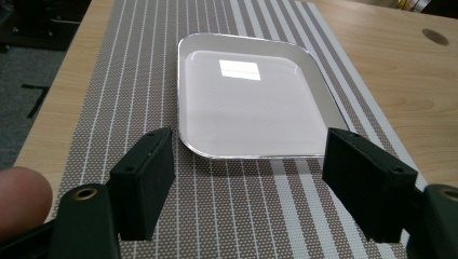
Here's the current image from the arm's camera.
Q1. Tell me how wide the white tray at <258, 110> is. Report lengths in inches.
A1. approximately 6.0 in

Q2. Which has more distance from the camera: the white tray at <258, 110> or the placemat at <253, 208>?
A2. the white tray

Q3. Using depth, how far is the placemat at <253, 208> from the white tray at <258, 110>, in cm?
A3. approximately 9.5 cm

